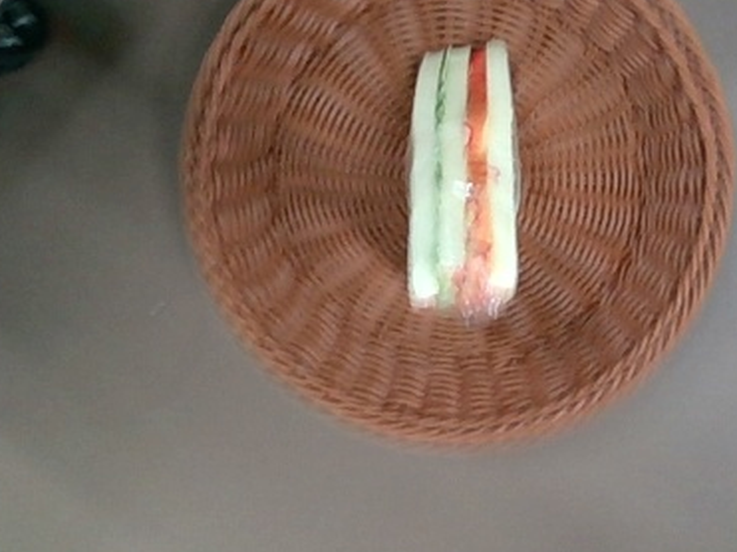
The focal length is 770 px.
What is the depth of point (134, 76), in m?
0.458
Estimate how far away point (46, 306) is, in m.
0.492
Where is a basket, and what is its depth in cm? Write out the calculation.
Location: (289, 276)
Edge pixels: (201, 261), (715, 82)
Size in the image = √((715 − 201)² + (261 − 82)²) = 544 px
Physical size ≈ 29.2 cm
Distance = focal length × physical size ÷ size in the image = 770 × 29.2 ÷ 544 = 41.3 cm
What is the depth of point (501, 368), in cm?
46.5
